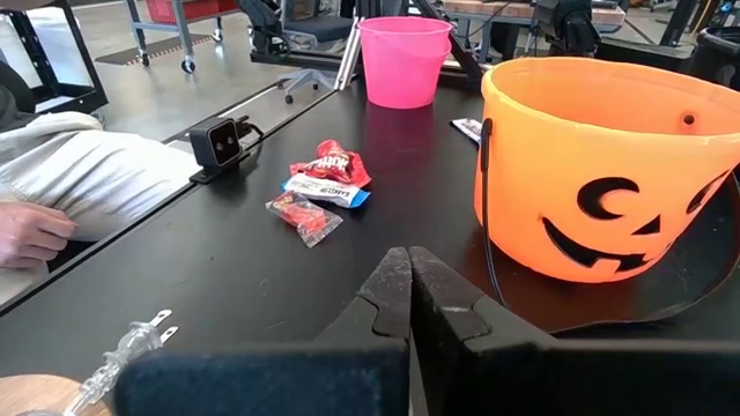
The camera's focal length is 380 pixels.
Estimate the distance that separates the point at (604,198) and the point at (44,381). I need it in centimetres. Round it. Around 33 centimetres, point to point.
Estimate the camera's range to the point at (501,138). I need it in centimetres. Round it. Close to 27 centimetres.
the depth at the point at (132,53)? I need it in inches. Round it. 161 inches.
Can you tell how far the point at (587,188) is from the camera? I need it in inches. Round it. Close to 9 inches.
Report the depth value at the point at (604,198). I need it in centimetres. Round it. 23 centimetres.
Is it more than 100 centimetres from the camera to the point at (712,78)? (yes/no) no
